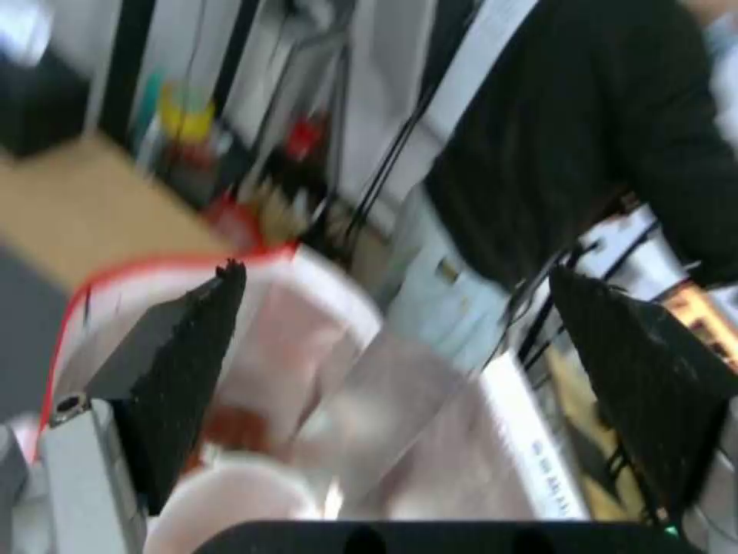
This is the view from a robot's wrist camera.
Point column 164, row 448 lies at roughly 8.1 cm from the camera.
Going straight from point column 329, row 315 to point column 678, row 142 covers 72.4 cm.
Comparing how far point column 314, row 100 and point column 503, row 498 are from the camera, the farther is point column 314, row 100.
